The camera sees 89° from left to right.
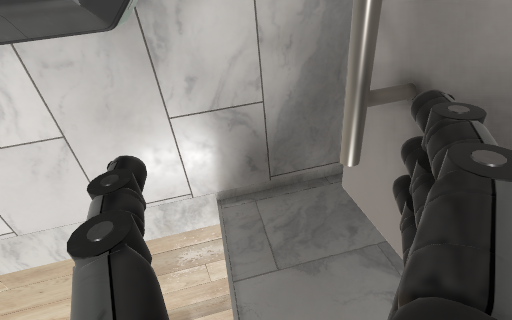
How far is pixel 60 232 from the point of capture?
3.054ft

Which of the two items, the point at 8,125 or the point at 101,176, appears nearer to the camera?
the point at 101,176

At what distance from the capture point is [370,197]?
8.41 inches

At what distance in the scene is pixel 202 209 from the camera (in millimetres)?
1019

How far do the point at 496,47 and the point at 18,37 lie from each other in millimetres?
666

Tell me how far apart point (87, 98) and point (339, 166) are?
2.964 feet

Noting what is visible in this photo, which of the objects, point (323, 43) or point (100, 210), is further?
point (323, 43)

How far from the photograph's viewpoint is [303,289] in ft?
2.238

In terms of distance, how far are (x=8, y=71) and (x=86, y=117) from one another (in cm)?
19.3

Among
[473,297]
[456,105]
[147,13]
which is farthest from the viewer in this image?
[147,13]

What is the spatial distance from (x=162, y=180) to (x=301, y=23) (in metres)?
0.677

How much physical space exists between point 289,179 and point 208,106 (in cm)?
43.8

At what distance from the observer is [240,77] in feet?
2.588

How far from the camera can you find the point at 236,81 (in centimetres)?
79.3

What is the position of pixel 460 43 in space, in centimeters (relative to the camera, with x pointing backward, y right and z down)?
(-11.5, 9.1, -5.2)

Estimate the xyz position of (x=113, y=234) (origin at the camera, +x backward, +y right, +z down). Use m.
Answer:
(-0.087, -0.048, 0.025)

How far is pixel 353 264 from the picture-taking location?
0.728 meters

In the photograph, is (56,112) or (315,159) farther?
(315,159)

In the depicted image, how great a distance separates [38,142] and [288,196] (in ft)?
2.687

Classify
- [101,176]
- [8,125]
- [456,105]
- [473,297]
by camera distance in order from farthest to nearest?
[8,125]
[101,176]
[456,105]
[473,297]

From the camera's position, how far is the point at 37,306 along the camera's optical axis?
3.604 ft

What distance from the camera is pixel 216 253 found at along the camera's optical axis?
3.841 ft

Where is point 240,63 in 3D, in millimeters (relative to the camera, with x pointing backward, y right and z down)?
(-768, -46, -286)
